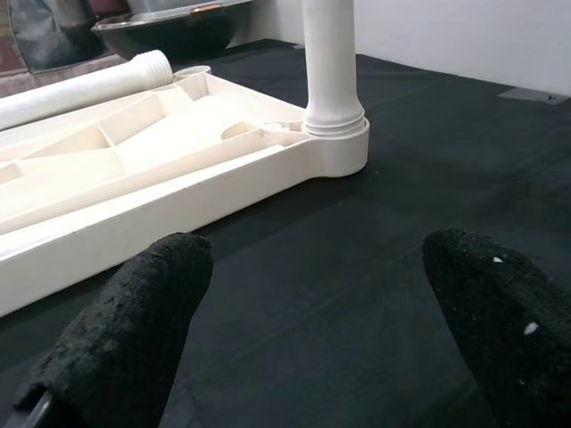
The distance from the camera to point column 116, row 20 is 829 millimetres.
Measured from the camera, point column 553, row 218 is 224 millimetres away.
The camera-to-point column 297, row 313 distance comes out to 190 millimetres.
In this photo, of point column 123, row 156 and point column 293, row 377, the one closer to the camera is point column 293, row 377.
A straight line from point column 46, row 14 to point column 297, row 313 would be 992 millimetres long.
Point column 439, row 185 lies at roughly 266 millimetres from the camera.
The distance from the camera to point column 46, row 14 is 834 millimetres.
